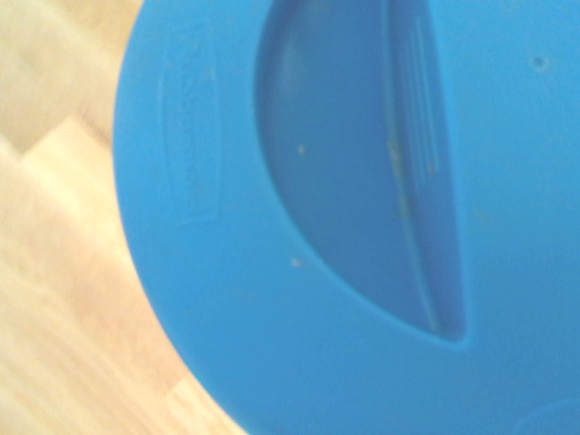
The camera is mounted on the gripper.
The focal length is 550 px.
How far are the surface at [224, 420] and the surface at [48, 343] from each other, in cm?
Roughly 13.6cm.

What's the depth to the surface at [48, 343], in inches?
The depth is 15.5in.

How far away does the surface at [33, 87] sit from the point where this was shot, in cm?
About 40.8cm.

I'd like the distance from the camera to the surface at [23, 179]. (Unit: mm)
That's 402mm.

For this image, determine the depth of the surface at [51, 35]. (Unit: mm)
Roughly 411mm.

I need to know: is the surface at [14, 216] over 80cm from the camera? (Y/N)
N

